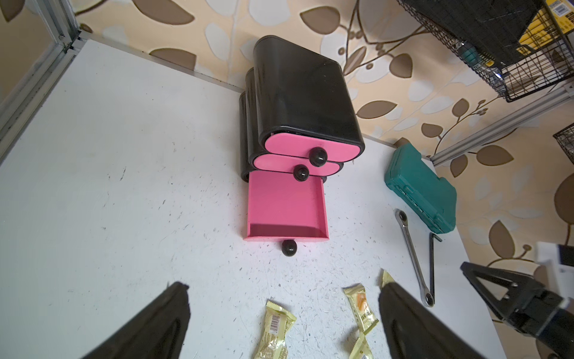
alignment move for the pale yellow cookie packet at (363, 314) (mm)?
right by 159mm, down by 333mm
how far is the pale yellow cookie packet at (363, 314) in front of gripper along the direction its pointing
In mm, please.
about 187mm
